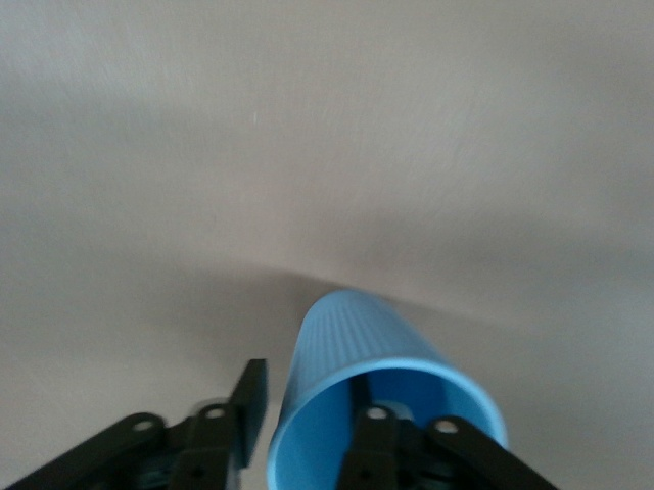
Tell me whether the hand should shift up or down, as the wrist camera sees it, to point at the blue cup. up
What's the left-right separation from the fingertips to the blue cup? right by 2 cm
